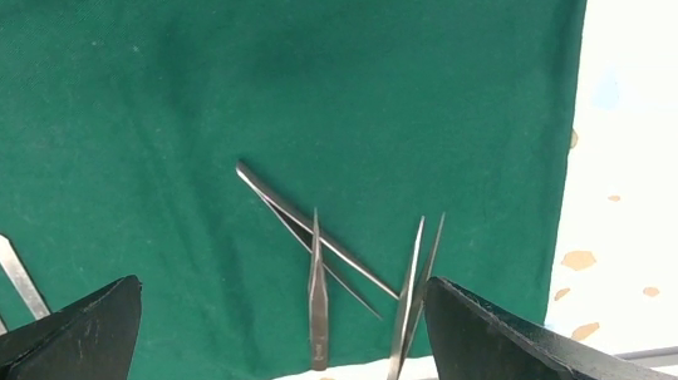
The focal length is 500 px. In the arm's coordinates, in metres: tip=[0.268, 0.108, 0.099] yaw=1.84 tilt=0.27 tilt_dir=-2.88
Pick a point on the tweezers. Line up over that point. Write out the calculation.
Tweezers: pixel (411, 299)
Spot straight below the gripper: (282, 156)
Gap right in the image ~ 0.072 m
Gap up in the image ~ -0.092 m
Image right, in the arm's axes = (cos(yaw), sin(yaw)) = (cos(1.84), sin(1.84)) = (-0.266, 0.964)
Image up, in the arm's axes = (-sin(yaw), cos(yaw)) = (-0.964, -0.266)
Move = gap right * image right + gap up * image up = 0.072 * (-0.266, 0.964) + (-0.092) * (-0.964, -0.266) = (0.070, 0.094) m
New position = tip + move = (0.268, 0.108) + (0.070, 0.094) = (0.338, 0.202) m
Distance to move = sqrt(0.070**2 + 0.094**2) = 0.117 m
Lined up to begin with (within 0.02 m)? 0.117 >= 0.02, so no
